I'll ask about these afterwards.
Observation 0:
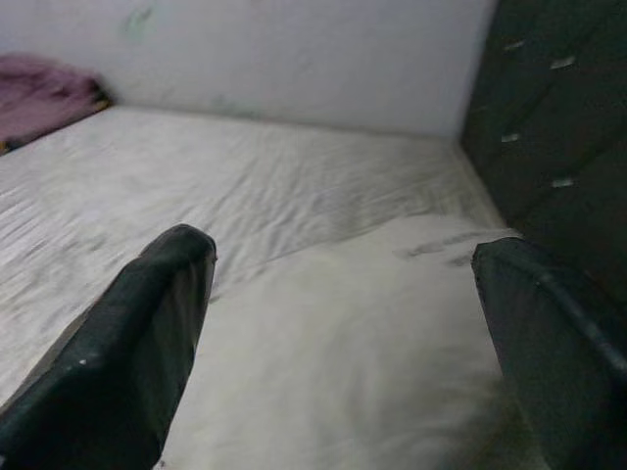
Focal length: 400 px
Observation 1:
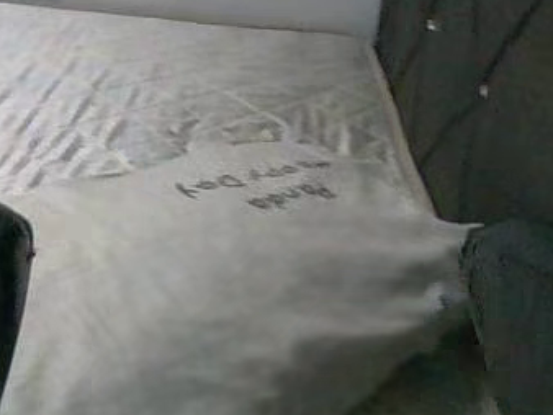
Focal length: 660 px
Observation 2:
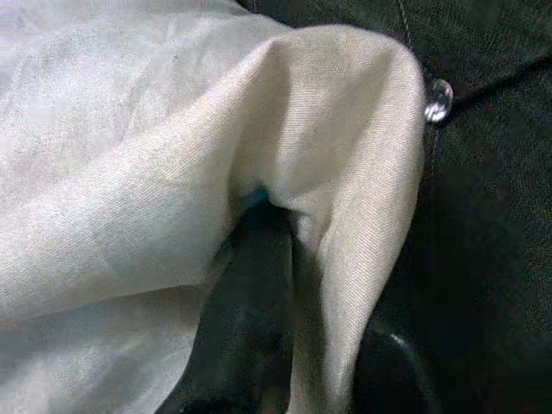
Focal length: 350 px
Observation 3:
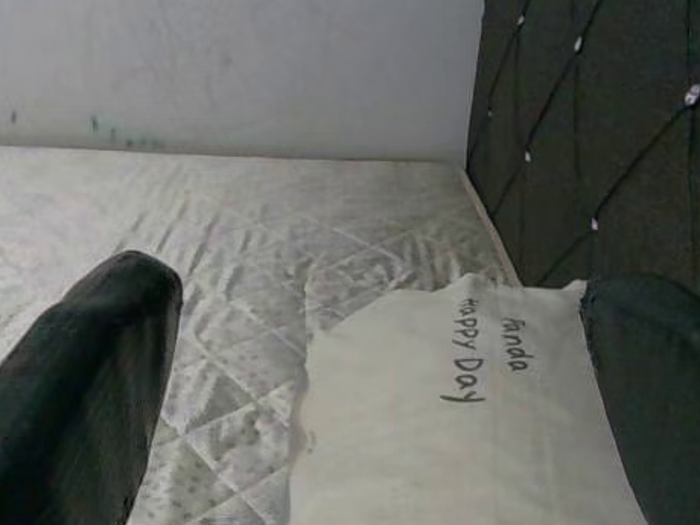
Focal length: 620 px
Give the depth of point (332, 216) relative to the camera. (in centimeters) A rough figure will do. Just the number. 112
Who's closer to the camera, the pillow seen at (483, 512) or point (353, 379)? pillow seen at (483, 512)
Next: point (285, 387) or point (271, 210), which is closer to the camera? point (285, 387)
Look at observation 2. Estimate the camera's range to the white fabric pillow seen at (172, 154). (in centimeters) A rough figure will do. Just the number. 6
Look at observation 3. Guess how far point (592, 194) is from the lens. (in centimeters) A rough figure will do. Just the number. 70
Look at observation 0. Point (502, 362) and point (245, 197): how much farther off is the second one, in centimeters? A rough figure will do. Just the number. 85
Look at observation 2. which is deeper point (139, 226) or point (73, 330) point (73, 330)
